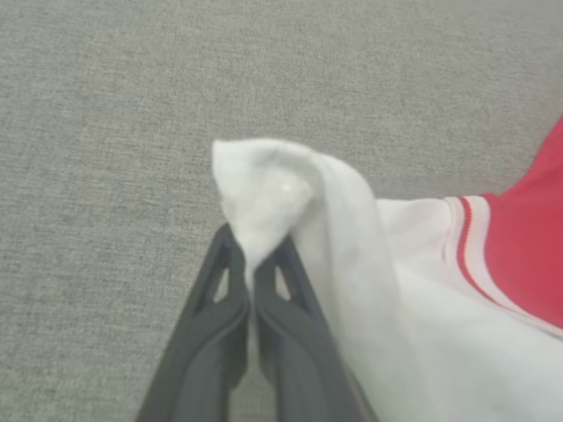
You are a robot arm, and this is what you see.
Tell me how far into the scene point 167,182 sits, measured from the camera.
7.5 inches
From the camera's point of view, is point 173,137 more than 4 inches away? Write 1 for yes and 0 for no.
1
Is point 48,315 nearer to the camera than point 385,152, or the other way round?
point 48,315
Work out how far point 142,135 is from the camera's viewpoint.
8.1 inches
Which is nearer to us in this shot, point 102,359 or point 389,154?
point 102,359
